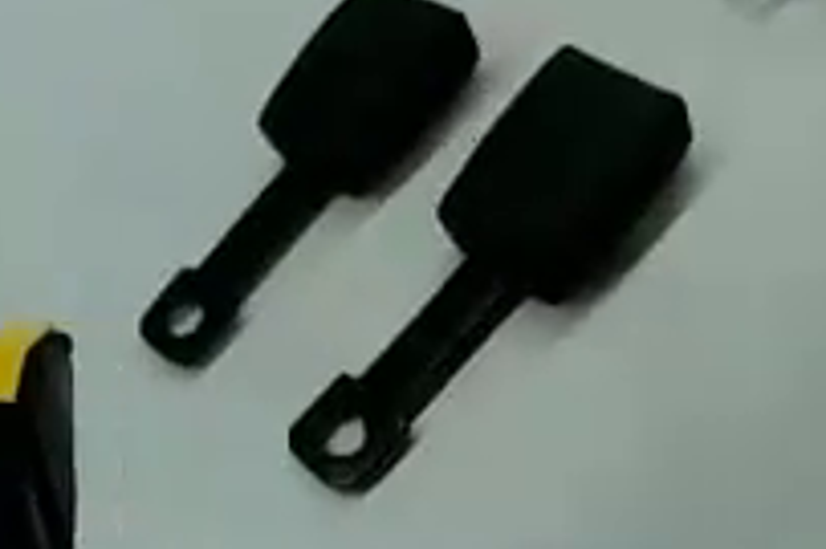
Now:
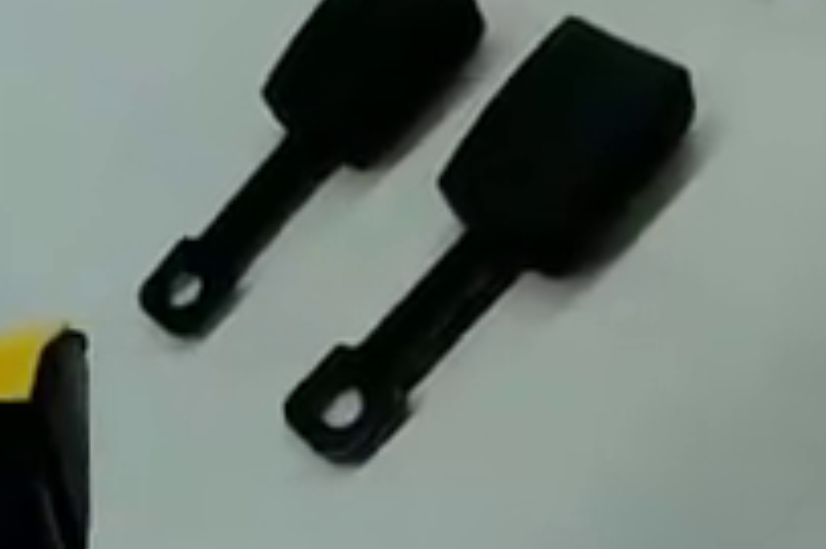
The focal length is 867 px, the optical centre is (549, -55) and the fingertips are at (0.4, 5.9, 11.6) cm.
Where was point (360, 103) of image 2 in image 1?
[356, 133]
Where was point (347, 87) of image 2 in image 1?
[343, 117]
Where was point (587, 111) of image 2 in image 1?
[584, 141]
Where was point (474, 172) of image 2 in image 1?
[471, 202]
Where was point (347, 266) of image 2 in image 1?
[347, 295]
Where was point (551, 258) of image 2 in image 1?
[549, 285]
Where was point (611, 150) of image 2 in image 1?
[608, 179]
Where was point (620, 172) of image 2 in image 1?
[617, 201]
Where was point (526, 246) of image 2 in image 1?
[525, 273]
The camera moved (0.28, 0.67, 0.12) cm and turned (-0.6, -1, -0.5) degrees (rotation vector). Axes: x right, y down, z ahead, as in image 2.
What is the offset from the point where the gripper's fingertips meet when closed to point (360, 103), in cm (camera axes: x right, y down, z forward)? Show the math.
In image 1: (356, 133)
Lens distortion: too large to triangulate
Estimated depth ≈ 28.4 cm
Right of the camera ≈ -6.4 cm
Down from the camera ≈ 5.3 cm
Offset = (right, down, depth) - fingertips = (-6.4, 5.3, 28.4) - (0.4, 5.9, 11.6) = (-6.8, -0.6, 16.8) cm
Would the fingertips close on that exact spot? no
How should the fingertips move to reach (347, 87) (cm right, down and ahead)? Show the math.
In image 1: (343, 117)
Lens distortion: too large to triangulate
Estimated depth ≈ 28.4 cm
Right of the camera ≈ -6.8 cm
Down from the camera ≈ 4.8 cm
Offset = (right, down, depth) - fingertips = (-6.8, 4.8, 28.4) - (0.4, 5.9, 11.6) = (-7.2, -1.1, 16.8) cm
Would the fingertips close on that exact spot? no
